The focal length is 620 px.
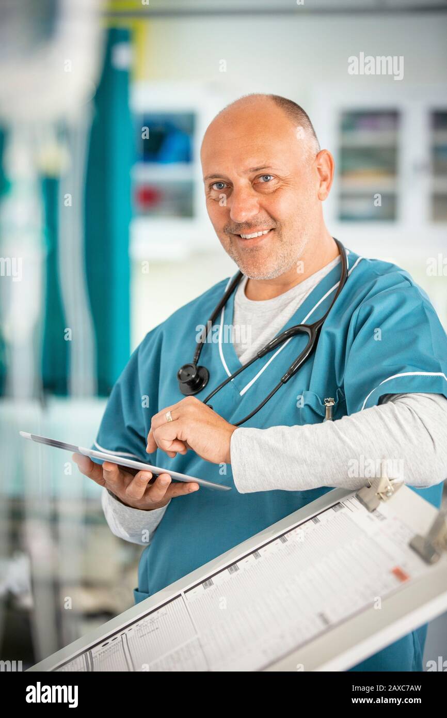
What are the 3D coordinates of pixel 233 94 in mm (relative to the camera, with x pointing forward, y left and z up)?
(2562, -42, 1097)

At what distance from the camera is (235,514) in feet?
3.11

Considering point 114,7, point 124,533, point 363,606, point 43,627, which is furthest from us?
point 114,7

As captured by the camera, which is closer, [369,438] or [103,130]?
[369,438]

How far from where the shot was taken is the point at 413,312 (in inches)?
34.4

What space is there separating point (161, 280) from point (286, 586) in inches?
90.1

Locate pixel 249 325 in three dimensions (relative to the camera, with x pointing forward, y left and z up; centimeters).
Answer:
(109, -5, 6)

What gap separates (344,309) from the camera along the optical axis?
0.95m

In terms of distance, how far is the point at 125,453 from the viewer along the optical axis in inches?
44.6

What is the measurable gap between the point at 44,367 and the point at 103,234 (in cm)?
51

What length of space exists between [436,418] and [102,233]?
1666mm

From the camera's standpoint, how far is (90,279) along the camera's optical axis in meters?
2.20

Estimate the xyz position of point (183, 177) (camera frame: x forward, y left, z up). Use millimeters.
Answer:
(2553, 166, 751)

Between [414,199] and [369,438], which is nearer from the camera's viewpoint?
[369,438]

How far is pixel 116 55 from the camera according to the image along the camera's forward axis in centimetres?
216

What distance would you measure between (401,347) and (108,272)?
1534 millimetres

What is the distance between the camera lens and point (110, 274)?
2197 millimetres

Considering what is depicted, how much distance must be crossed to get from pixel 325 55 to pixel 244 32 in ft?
1.14

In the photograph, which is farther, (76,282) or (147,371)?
(76,282)

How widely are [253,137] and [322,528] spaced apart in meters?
0.64

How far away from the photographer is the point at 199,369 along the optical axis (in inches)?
41.8

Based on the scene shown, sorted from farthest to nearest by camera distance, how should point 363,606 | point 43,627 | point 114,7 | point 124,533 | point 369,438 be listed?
point 114,7
point 43,627
point 124,533
point 369,438
point 363,606

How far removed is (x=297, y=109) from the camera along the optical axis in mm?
1068
